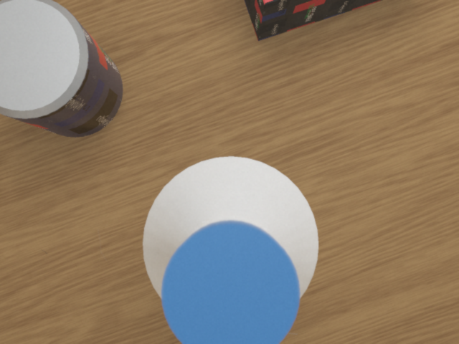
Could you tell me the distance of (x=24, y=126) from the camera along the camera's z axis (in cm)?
41.9

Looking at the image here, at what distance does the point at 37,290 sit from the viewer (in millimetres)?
414

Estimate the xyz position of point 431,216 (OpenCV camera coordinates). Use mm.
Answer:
(158, 35, 416)

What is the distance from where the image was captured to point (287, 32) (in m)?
0.422

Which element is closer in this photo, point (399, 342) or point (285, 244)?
point (285, 244)

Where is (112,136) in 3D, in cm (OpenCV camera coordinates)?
(-9.2, -2.8, 41.9)

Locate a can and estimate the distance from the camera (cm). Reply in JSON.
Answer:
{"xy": [54, 70], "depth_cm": 31.0}

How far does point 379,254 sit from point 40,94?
27.3 cm

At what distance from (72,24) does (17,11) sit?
33 mm

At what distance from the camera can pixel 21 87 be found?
31.0 cm

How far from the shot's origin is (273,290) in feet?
0.377

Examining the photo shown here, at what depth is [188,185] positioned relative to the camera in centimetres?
21.3

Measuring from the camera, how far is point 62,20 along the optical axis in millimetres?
311

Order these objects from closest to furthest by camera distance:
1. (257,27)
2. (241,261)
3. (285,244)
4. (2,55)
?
(241,261) → (285,244) → (2,55) → (257,27)

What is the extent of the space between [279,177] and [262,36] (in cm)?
21.4

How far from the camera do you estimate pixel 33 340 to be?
412mm

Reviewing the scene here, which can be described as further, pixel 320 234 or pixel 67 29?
pixel 320 234
